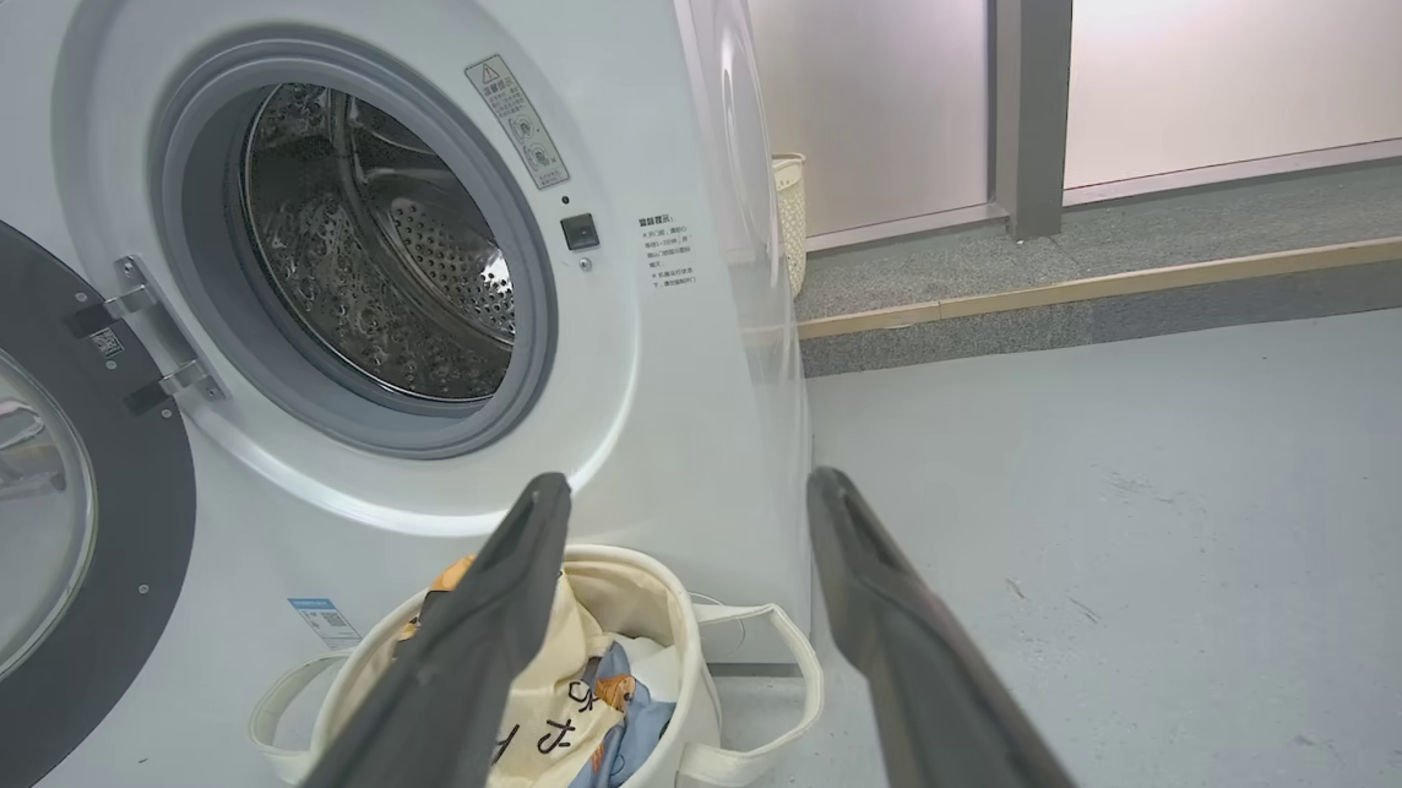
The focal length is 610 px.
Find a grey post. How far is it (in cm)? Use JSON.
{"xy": [1027, 85], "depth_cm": 105.4}
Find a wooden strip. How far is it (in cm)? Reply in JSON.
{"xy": [1132, 284], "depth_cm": 96.7}
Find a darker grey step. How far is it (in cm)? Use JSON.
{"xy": [1132, 232], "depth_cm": 108.7}
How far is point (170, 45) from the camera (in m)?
0.395
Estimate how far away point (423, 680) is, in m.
0.069
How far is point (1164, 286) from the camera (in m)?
0.959
